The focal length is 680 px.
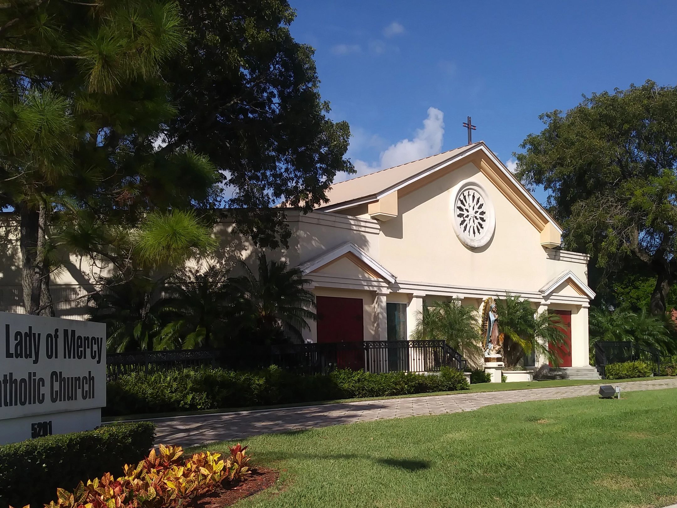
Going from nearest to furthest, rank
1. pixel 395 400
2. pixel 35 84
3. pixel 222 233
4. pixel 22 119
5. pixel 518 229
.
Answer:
pixel 22 119
pixel 35 84
pixel 395 400
pixel 222 233
pixel 518 229

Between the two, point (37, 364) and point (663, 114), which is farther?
point (663, 114)

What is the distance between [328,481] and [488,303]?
18.9m

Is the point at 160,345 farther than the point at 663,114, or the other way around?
the point at 663,114

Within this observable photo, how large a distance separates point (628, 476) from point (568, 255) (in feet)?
81.9

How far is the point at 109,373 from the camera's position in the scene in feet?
52.2

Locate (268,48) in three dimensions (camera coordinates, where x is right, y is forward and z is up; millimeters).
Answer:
(-1659, 16128, 4848)

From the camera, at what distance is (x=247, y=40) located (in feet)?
50.6

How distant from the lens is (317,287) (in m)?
21.5

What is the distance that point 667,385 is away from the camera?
70.1 ft

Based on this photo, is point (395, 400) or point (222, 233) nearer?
point (395, 400)

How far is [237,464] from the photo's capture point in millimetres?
7408

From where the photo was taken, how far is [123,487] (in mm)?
6284

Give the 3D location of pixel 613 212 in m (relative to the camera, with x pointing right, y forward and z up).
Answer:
(12.40, 30.48, 1.88)

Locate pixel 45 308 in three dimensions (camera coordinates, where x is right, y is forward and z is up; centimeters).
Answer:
(-434, 1019, -81)

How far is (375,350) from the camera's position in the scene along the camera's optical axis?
21.5 metres

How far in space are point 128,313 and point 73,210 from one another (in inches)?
449

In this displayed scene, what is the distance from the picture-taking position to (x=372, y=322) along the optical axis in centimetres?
2337

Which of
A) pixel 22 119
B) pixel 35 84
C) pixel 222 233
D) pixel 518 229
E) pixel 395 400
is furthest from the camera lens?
pixel 518 229

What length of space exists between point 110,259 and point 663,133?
28.8 metres

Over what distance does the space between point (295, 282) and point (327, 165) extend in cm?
351

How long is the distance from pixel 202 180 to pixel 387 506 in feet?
15.7

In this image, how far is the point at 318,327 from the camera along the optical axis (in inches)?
851
